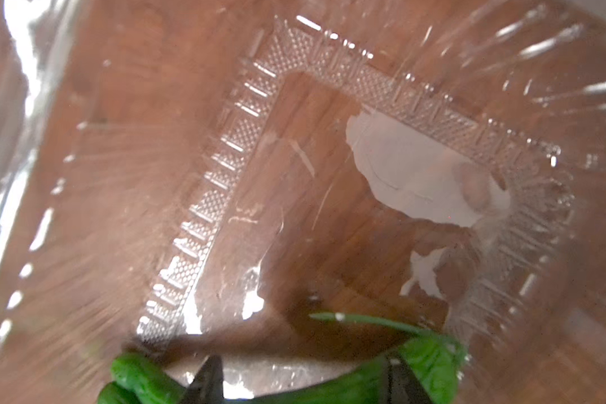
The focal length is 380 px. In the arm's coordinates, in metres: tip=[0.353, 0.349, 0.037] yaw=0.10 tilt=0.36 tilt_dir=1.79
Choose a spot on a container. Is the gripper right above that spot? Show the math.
Container: pixel (202, 86)
Going straight down, the gripper lands at: (318, 337)
Offset right in the image ≈ -0.033 m
Offset up in the image ≈ 0.069 m
Image right, in the arm's axes = (cos(yaw), sin(yaw)) = (cos(0.10), sin(0.10)) = (0.995, 0.100)
Image up, in the arm's axes = (-sin(yaw), cos(yaw)) = (-0.100, 0.995)
Move = offset right * image right + offset up * image up = -0.033 * (0.995, 0.100) + 0.069 * (-0.100, 0.995) = (-0.040, 0.065) m
Target = tip + move = (0.353, 0.349) + (-0.040, 0.065) = (0.313, 0.414) m
Distance to move = sqrt((-0.040)^2 + 0.065^2) = 0.076 m
Lined up (within 0.02 m)? 0.076 >= 0.02, so no
